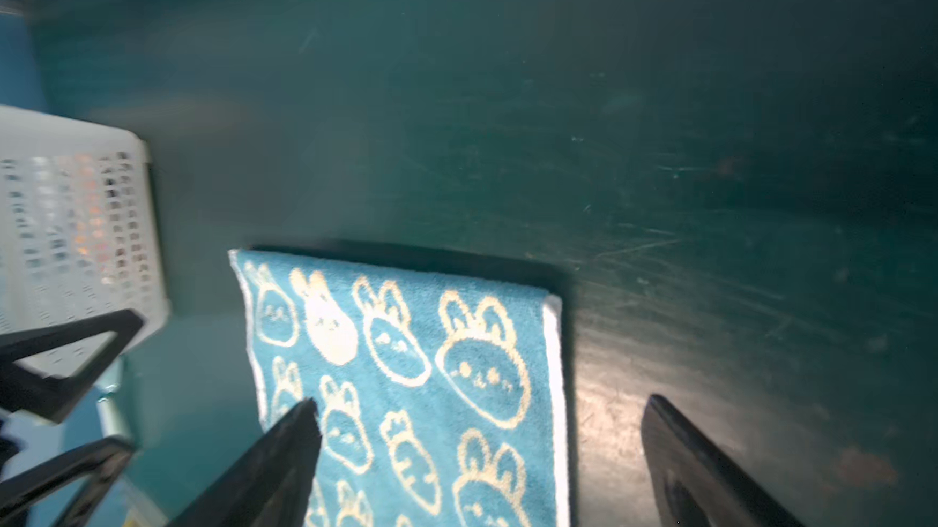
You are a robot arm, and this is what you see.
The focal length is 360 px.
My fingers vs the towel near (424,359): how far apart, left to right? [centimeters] 2.4 cm to the left
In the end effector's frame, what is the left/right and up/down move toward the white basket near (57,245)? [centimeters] 32.8 cm to the left, 6.3 cm down
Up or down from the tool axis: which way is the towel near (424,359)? down
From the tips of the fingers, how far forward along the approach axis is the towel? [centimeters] 8.2 cm
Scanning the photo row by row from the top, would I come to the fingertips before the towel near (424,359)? no
